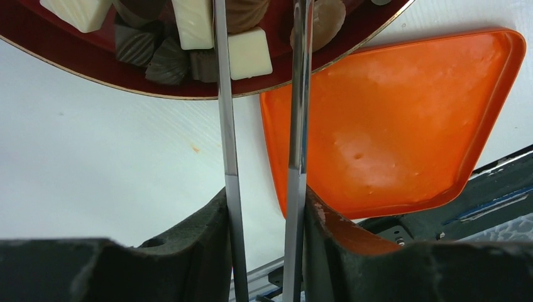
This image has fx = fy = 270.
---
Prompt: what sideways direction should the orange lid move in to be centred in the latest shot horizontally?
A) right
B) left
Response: B

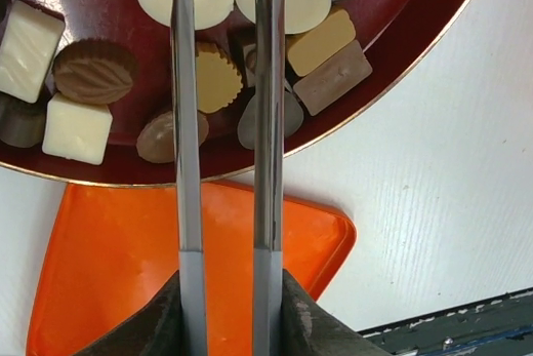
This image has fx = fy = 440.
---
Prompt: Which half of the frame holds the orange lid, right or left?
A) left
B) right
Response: A

